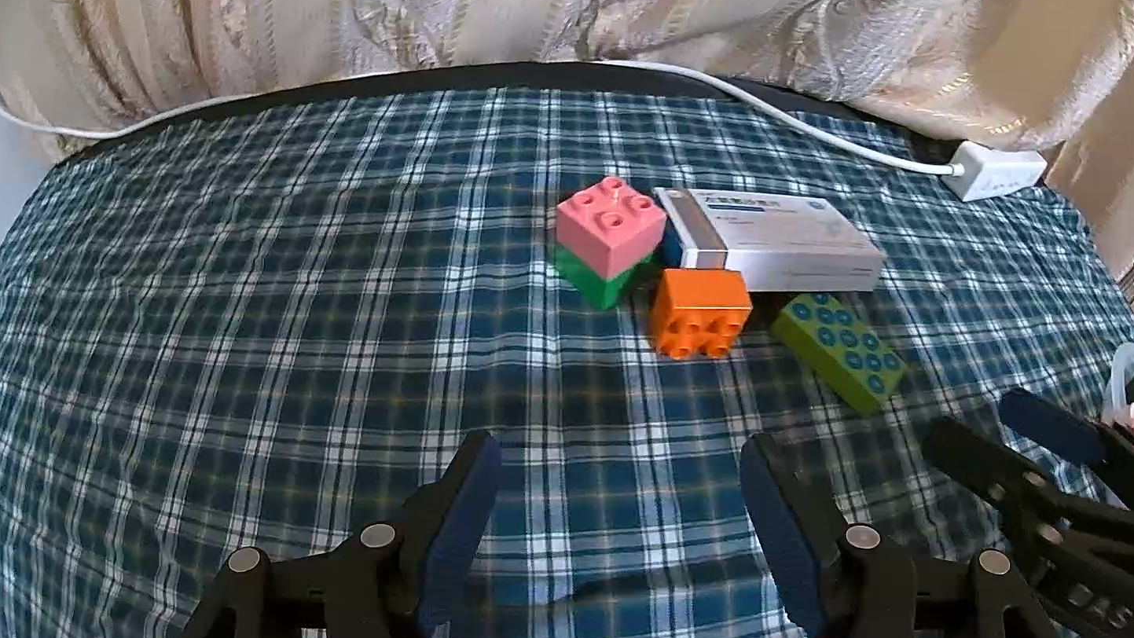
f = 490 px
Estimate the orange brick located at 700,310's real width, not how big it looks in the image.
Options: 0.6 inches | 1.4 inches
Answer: 1.4 inches
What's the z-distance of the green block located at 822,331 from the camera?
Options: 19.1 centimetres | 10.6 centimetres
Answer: 19.1 centimetres
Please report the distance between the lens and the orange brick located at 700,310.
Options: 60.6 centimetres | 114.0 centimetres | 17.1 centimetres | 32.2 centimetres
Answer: 17.1 centimetres
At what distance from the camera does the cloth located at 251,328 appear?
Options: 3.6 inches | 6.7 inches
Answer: 6.7 inches
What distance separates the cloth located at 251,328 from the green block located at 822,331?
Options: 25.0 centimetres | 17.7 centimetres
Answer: 25.0 centimetres
